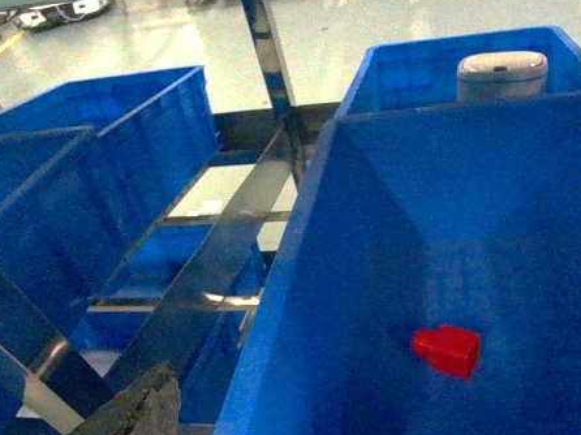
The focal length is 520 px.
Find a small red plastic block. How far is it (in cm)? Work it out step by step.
Location: (450, 348)
Opposite edges: (413, 337), (477, 359)
Span in the image = √((477 − 413)² + (359 − 337)²) = 68 px
Real span ≈ 6.0 cm
Depth = focal length × real span ÷ span in the image = 520 × 6.0 ÷ 68 = 45.9 cm
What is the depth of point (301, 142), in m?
1.046
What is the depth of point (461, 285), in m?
0.577
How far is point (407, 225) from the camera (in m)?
0.640
